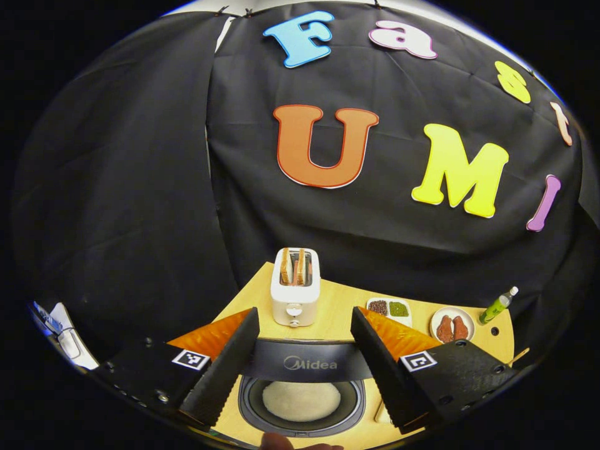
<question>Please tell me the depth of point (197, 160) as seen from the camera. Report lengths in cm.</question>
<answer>Approx. 57.8 centimeters.</answer>
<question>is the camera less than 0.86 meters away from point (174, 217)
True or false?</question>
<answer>True.</answer>
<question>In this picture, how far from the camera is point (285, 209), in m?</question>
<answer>Approx. 0.658 meters.</answer>
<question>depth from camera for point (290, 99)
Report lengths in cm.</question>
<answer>Approx. 49.1 centimeters.</answer>
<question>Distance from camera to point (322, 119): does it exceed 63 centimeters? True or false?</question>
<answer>False.</answer>
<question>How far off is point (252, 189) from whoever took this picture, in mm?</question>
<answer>Approx. 658 millimeters.</answer>
